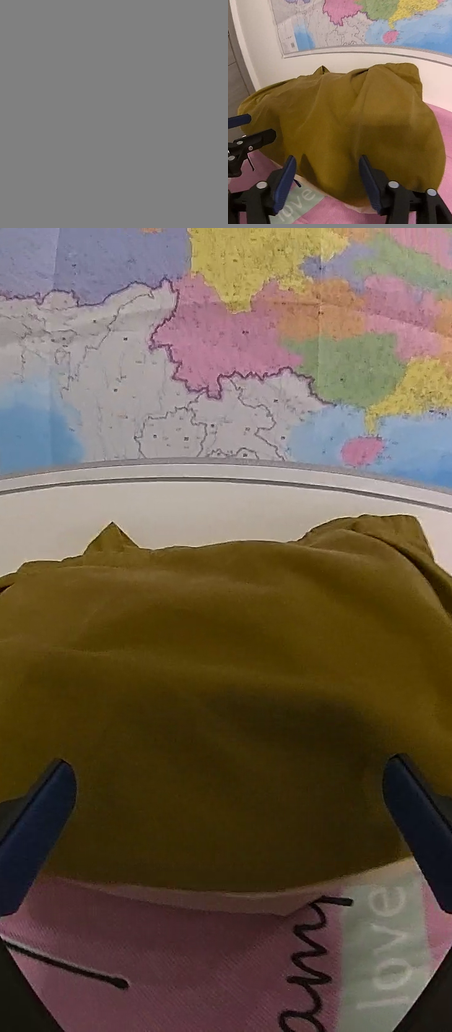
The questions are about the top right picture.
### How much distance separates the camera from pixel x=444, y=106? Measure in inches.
9.3 inches

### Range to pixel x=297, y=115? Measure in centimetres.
16.6 centimetres

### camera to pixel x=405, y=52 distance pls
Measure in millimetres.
249 millimetres

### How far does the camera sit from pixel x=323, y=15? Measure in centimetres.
33.2 centimetres

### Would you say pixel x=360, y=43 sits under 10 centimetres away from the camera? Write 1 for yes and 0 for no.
0

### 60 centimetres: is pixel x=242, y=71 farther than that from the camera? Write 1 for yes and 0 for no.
1

